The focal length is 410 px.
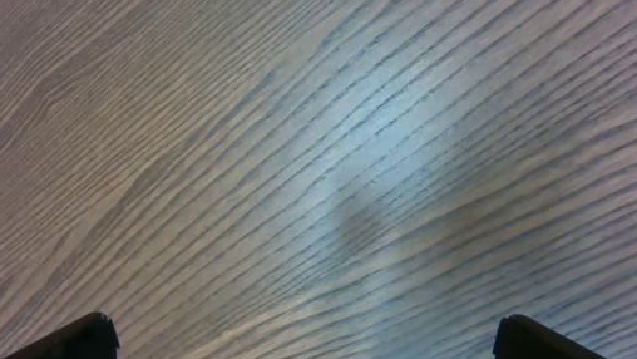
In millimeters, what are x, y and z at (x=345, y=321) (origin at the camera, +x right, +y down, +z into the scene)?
(16, 85, 241)

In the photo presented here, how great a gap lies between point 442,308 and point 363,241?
57 millimetres

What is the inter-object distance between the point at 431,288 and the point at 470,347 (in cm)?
3.8

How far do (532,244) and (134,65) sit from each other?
0.868 ft

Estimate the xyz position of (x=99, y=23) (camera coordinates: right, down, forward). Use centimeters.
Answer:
(-15.0, -10.7, 27.4)

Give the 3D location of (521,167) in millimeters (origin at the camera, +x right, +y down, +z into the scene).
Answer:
(105, -6, 214)

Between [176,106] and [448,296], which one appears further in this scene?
[176,106]

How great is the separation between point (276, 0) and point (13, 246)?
271 mm

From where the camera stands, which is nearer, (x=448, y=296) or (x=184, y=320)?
(x=448, y=296)

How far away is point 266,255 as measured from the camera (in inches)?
9.90

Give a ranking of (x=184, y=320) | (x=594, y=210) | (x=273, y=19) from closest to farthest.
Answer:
(x=594, y=210) < (x=273, y=19) < (x=184, y=320)

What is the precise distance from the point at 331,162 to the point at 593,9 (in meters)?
0.150

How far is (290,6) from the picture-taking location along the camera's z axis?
9.45 inches

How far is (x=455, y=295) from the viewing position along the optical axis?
8.84 inches

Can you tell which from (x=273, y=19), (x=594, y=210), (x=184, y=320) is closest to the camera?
(x=594, y=210)

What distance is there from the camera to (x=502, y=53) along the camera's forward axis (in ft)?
0.700

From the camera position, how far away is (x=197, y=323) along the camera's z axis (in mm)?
266

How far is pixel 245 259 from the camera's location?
10.04 inches

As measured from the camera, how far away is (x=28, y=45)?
291 millimetres

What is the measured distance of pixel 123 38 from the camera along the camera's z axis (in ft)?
0.885

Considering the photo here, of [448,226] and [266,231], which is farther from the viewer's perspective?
[266,231]

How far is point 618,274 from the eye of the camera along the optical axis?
0.672ft

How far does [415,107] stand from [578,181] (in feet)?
0.293
